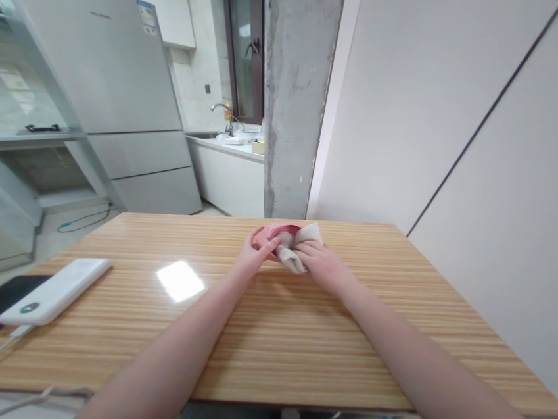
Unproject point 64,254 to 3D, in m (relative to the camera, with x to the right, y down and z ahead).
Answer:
(-0.488, 0.132, 0.467)

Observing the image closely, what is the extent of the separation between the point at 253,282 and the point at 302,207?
0.524 metres

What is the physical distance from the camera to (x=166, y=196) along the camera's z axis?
5.170 feet

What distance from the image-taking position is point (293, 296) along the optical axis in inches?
15.39

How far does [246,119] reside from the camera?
1.904 metres

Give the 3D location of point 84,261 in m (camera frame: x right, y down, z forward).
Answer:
(-0.405, 0.142, 0.429)

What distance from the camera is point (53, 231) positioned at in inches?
68.96

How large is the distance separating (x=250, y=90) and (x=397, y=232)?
79.27 inches

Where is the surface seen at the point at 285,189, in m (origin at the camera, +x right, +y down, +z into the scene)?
(0.030, -0.114, 0.878)

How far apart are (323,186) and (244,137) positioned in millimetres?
853

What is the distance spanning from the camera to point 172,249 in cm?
50.6

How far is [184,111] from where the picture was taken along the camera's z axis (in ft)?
7.162

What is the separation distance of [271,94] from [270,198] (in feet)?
1.798

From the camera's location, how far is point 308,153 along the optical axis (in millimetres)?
686

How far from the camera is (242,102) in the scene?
6.169ft

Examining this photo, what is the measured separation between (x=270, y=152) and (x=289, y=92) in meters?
0.277

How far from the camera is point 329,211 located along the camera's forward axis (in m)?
0.851
